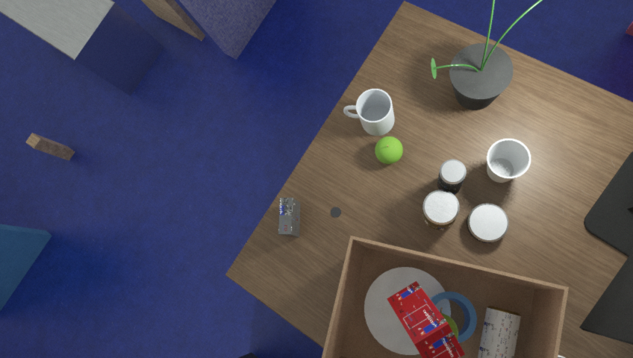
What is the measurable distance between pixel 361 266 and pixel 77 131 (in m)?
1.810

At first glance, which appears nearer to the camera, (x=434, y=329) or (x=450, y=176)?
(x=434, y=329)

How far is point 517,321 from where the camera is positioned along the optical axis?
92.9 centimetres

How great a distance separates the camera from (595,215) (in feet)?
3.224

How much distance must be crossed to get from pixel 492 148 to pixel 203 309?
141.9 centimetres

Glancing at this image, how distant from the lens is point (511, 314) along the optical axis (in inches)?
36.42

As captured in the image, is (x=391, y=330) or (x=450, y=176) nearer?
(x=450, y=176)

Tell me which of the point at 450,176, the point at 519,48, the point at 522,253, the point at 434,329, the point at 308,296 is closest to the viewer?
the point at 434,329

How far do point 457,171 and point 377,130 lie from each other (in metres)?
0.234

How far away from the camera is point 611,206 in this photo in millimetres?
979

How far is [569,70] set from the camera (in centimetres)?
182.0

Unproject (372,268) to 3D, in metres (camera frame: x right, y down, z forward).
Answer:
(0.130, 0.206, 1.067)

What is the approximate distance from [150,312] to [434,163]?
1.467 meters

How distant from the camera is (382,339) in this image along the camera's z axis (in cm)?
101.2

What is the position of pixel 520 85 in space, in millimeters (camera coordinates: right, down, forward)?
(479, -220, 1086)

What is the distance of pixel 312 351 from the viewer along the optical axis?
5.914 ft

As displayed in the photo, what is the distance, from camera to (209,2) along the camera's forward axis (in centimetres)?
181.0
